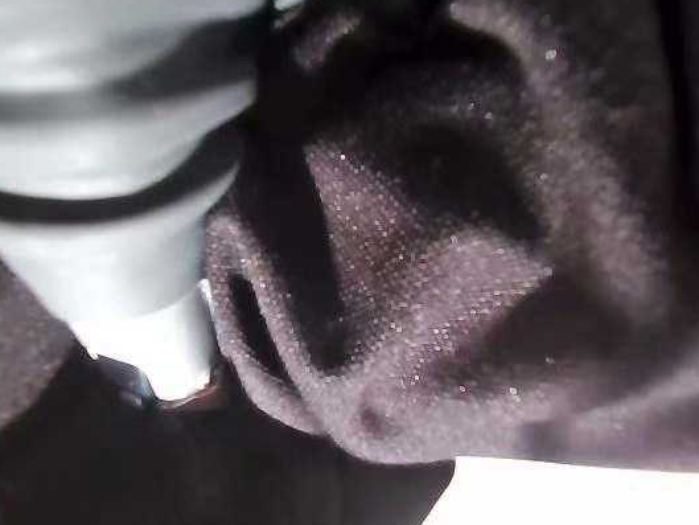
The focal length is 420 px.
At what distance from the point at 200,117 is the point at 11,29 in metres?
0.025

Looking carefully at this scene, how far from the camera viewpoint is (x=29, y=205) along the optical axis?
6.2cm

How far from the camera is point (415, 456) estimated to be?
0.246 ft

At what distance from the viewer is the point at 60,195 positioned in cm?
6.2

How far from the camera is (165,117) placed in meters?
0.059

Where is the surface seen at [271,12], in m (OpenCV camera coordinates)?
(-0.013, -0.040, 0.067)

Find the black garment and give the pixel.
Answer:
(455, 243)

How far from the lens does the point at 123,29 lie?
50mm

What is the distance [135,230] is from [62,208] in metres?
0.011

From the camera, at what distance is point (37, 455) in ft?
0.294

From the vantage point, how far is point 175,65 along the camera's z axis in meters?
0.058

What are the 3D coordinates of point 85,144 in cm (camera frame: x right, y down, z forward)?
(-3.7, -1.6, 5.5)

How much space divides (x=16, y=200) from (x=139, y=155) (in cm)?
2.2

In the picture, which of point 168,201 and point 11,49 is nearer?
point 11,49

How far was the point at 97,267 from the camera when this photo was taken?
6.8 cm

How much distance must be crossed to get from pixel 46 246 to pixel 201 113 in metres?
0.033
